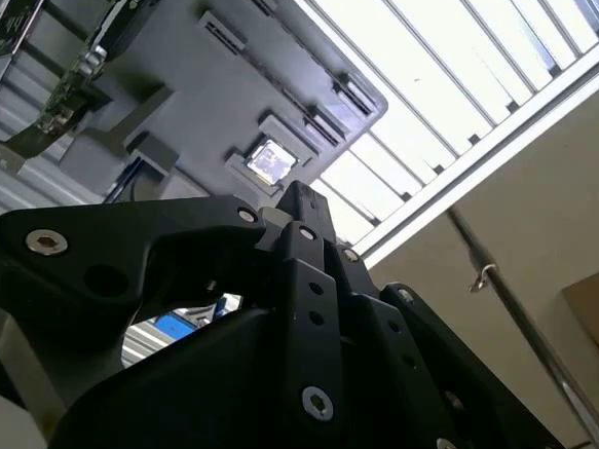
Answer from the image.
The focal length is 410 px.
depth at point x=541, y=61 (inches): 13
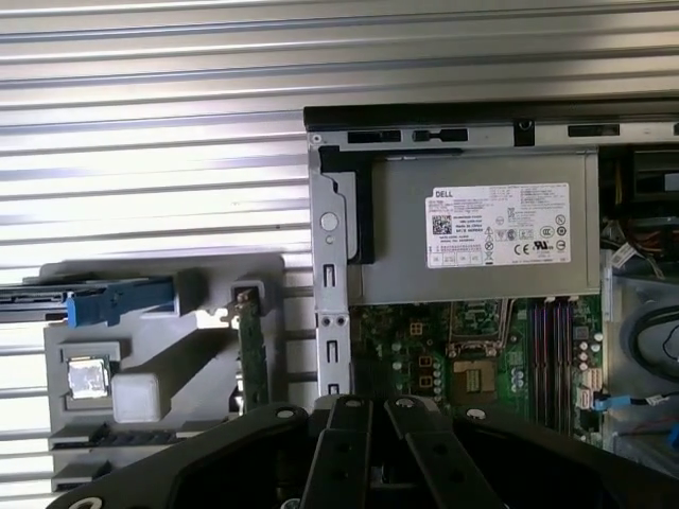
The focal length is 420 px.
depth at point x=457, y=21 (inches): 14
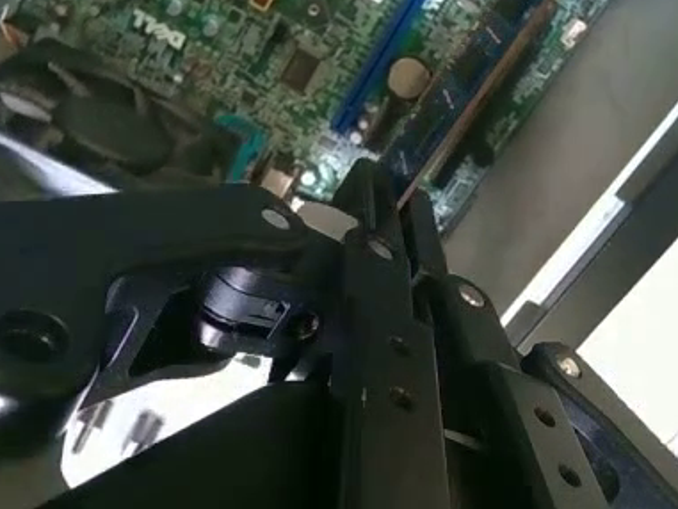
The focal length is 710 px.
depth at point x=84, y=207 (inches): 4
